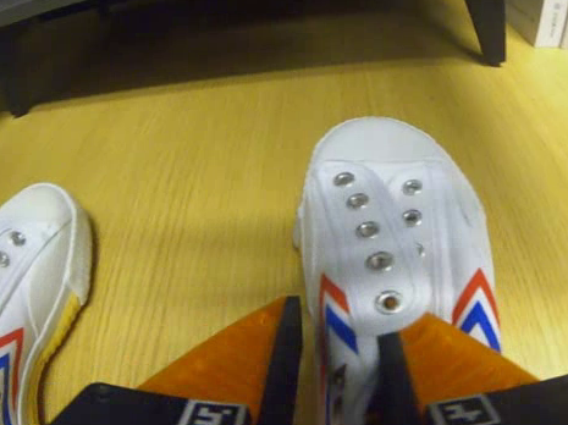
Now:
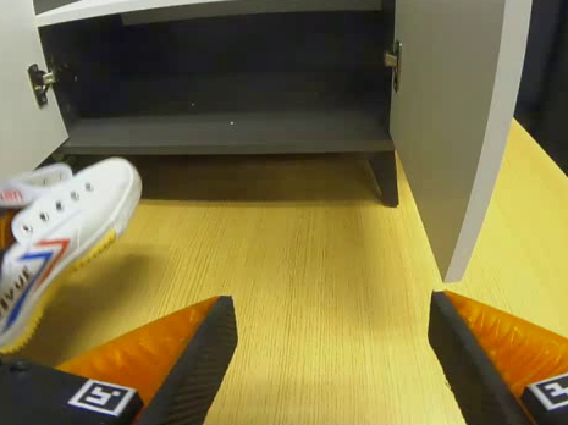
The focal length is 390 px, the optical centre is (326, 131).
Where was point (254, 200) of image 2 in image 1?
[268, 72]
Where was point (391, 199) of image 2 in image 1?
[494, 54]
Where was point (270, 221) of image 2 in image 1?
[300, 100]
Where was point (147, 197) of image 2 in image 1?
[97, 92]
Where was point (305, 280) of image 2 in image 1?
hidden
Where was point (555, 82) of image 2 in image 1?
out of view
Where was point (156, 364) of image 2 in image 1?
on the gripper
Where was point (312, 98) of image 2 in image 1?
out of view
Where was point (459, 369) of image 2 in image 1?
on the gripper
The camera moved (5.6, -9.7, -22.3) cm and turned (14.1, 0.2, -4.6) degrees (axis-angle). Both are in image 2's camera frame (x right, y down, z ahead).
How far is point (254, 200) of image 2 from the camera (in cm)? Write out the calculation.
Same point in image 1: (268, 72)
Lens distortion: too large to triangulate
Estimated depth ≈ 56.9 cm
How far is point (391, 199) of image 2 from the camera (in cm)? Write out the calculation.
Same point in image 1: (494, 54)
Lens distortion: too large to triangulate
Estimated depth ≈ 54.6 cm
